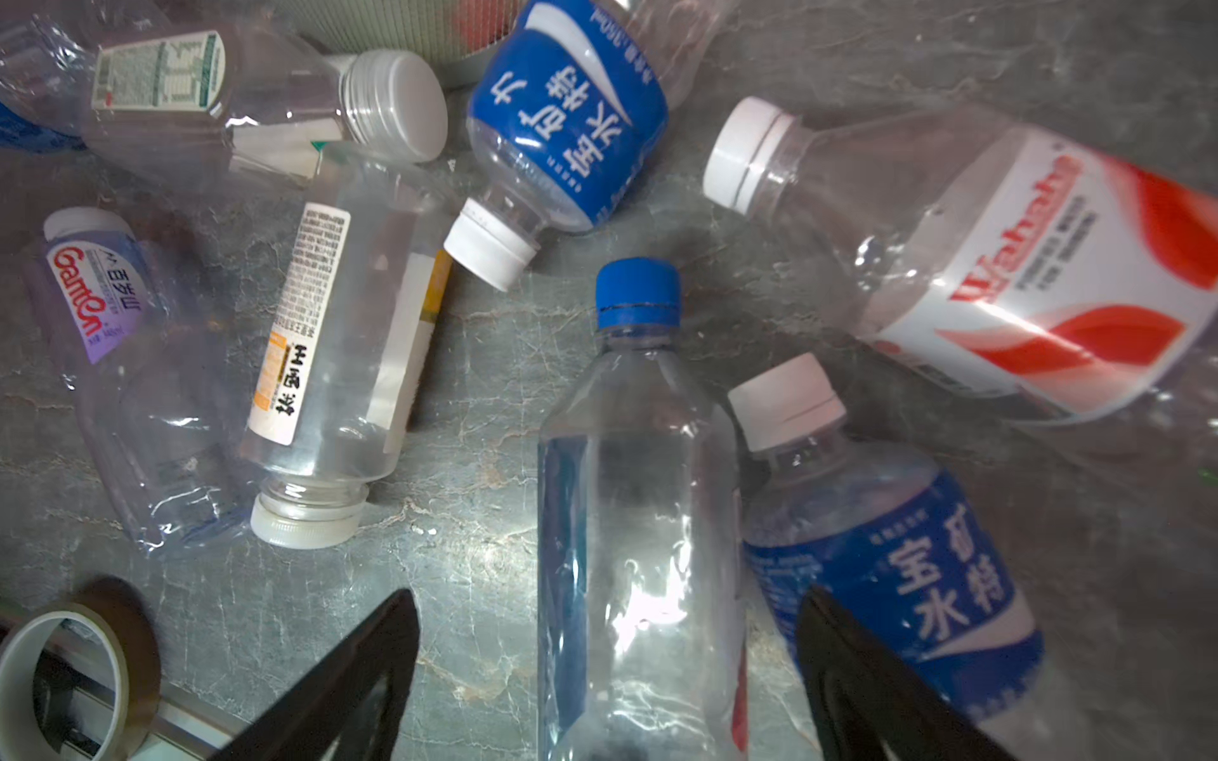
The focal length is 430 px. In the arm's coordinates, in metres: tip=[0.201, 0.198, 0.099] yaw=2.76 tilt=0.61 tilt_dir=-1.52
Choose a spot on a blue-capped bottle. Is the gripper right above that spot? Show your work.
Blue-capped bottle: at (640, 606)
Where the gripper would land: (623, 570)
Gap right in the picture ≈ 0.005 m
Gap up in the picture ≈ -0.009 m
Picture right, in the arm's axes = (cos(yaw), sin(yaw)) = (cos(2.76), sin(2.76)) = (-0.928, 0.372)
Picture up, in the arm's axes = (-sin(yaw), cos(yaw)) = (-0.372, -0.928)
Move = gap right × picture right + gap up × picture up = 0.005 × (-0.928, 0.372) + (-0.009) × (-0.372, -0.928) = (-0.001, 0.010) m
New position = tip + move = (0.201, 0.198) + (-0.001, 0.010) = (0.200, 0.208) m
Length of the move = √((-0.001)² + 0.010²) = 0.010 m
Lined up (within 0.02 m)? 0.010 < 0.02, so yes
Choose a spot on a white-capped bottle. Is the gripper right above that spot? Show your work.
White-capped bottle: at (860, 521)
Where the gripper would land: (623, 570)
Gap right in the picture ≈ 0.061 m
Gap up in the picture ≈ 0.016 m
Picture right, in the arm's axes = (cos(yaw), sin(yaw)) = (cos(2.76), sin(2.76)) = (-0.928, 0.372)
Picture up, in the arm's axes = (-sin(yaw), cos(yaw)) = (-0.372, -0.928)
Move = gap right × picture right + gap up × picture up = 0.061 × (-0.928, 0.372) + 0.016 × (-0.372, -0.928) = (-0.063, 0.008) m
New position = tip + move = (0.201, 0.198) + (-0.063, 0.008) = (0.138, 0.206) m
Length of the move = √((-0.063)² + 0.008²) = 0.064 m
Lined up (within 0.02 m)? 0.064 ≥ 0.02, so no
